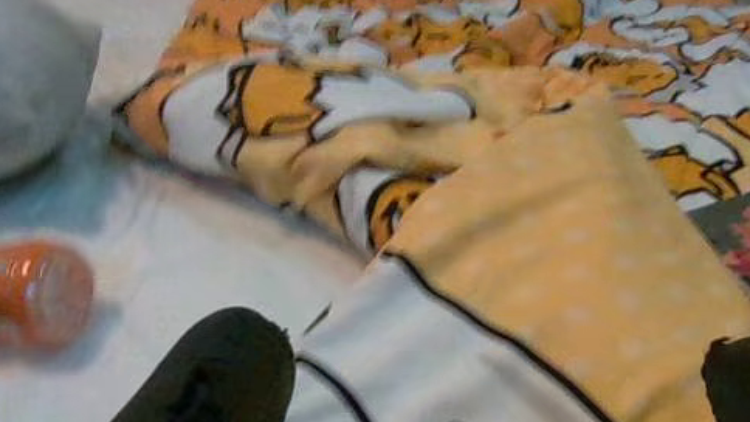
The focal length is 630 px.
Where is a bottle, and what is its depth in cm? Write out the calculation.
Pixel: (27, 292)
Edges: (25, 242), (25, 345)
Span in pixels = 345 - 242 = 103 px
Physical span ≈ 5.2 cm
Depth = focal length × physical span / span in pixels = 630 × 5.2 / 103 = 31.8 cm
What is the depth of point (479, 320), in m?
0.312
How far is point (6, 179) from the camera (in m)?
0.464
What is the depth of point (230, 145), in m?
0.420
